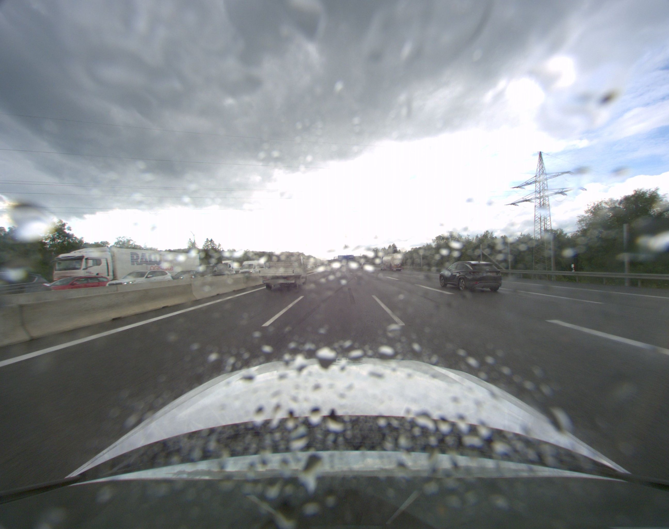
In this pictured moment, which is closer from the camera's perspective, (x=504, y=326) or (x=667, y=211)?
(x=504, y=326)

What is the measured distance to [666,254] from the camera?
32.3 m

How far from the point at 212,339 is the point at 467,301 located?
29.4ft

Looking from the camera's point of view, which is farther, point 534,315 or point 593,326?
point 534,315

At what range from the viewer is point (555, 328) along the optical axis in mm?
5599

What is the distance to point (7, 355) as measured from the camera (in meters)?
4.60

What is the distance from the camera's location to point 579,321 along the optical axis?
6372 millimetres

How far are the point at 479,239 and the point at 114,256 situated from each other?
275ft

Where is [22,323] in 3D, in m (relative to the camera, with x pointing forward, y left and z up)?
(5.43, 6.88, -1.28)

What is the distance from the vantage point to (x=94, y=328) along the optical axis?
6518 millimetres

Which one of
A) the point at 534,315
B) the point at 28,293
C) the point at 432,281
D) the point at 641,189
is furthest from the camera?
the point at 641,189

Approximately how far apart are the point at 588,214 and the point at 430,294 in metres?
43.3

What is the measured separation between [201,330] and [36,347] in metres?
2.96

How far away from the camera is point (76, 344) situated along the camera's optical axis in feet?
17.1

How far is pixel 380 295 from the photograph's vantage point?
12.2 m

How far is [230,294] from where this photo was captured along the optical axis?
13.8 m

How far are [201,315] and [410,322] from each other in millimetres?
6546

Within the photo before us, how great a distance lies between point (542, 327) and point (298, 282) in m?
12.9

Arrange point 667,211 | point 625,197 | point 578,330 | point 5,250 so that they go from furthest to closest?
point 5,250, point 625,197, point 667,211, point 578,330

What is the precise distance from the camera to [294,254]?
1566 centimetres

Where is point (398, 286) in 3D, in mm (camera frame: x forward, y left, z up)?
(16784, -3977, -1566)

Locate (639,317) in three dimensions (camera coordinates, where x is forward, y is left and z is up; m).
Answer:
(6.60, -7.92, -1.42)

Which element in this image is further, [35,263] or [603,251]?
[35,263]
